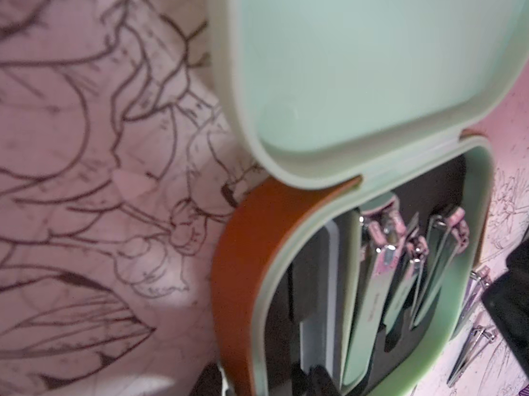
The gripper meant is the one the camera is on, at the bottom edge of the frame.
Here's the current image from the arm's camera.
* **lateral correction for the case lid seen at x=375, y=26:** right: 2.0 centimetres
* **Cam-frame TCP up/down to face the case lid seen at x=375, y=26:** up
* **depth of the case lid seen at x=375, y=26:** 6.0 centimetres
